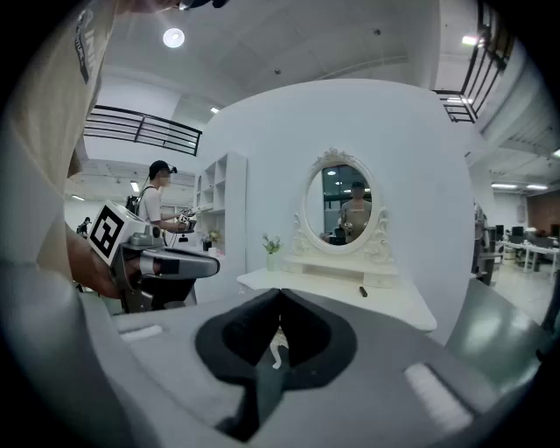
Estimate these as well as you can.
Question: For the point at (353, 230) and the point at (288, 112), whose distance to the camera is larger?
Answer: the point at (288, 112)

Question: From where this photo was taken, how far away is the point at (244, 109)? Roughly is fine.
Answer: 65 inches

Question: Based on this photo, what's the distance between the point at (288, 112) and the point at (244, 109)? Roughly is fine.
Answer: 41 inches

